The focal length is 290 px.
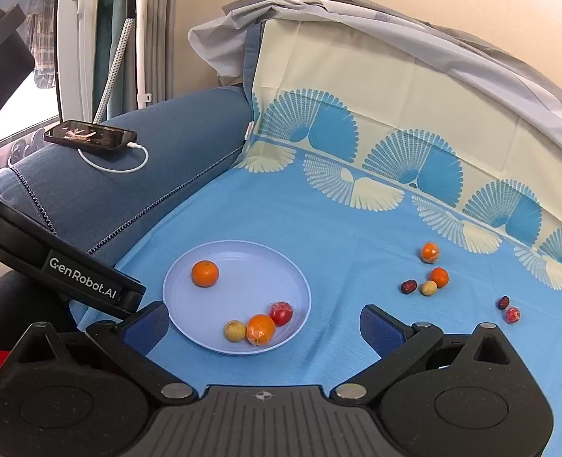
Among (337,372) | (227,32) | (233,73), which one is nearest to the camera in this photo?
(337,372)

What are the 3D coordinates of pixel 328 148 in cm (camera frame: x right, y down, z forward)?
(12.4, -20.8, 74.5)

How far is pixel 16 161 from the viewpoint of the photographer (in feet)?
4.941

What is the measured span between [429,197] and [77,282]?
77.3cm

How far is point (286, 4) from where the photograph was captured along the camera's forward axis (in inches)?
24.39

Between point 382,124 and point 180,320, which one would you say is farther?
point 382,124

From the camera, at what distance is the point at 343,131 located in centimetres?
71.6

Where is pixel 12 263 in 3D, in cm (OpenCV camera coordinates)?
(-10.3, 1.3, 7.8)

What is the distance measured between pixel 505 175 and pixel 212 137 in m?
0.740

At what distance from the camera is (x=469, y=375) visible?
0.056 metres

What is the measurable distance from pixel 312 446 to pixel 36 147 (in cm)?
254.7

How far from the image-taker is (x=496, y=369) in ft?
0.182

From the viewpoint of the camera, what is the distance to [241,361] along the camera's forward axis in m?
0.321

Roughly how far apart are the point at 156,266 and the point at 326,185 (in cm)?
44.9

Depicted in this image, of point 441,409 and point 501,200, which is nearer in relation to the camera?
point 441,409

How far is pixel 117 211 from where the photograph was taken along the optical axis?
0.392 m

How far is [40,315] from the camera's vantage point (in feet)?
0.865

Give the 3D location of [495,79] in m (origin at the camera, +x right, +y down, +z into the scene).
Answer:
(0.538, -0.369, 0.518)

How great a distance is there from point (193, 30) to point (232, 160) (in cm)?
40.8

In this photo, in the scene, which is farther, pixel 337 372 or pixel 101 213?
pixel 101 213

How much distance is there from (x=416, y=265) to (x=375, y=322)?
1.483 ft

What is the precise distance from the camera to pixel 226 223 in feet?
1.747

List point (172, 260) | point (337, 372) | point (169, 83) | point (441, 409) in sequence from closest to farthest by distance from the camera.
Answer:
point (441, 409)
point (337, 372)
point (172, 260)
point (169, 83)
